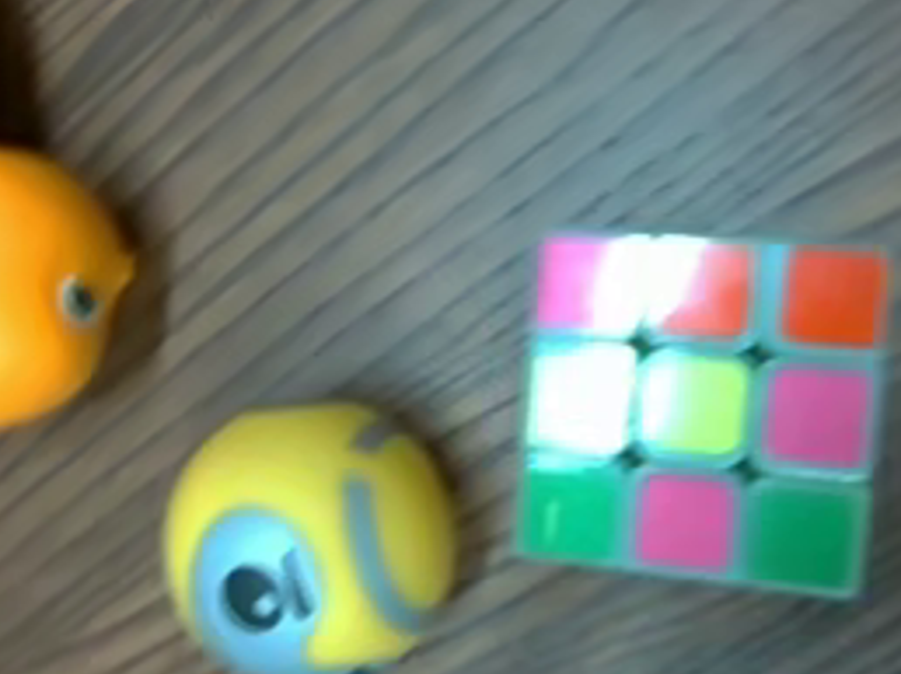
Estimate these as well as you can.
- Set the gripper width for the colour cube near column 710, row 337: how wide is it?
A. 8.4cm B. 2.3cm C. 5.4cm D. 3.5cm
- C. 5.4cm
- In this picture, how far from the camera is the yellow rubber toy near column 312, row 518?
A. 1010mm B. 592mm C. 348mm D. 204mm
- D. 204mm
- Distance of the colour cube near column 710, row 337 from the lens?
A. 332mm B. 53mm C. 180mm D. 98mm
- C. 180mm
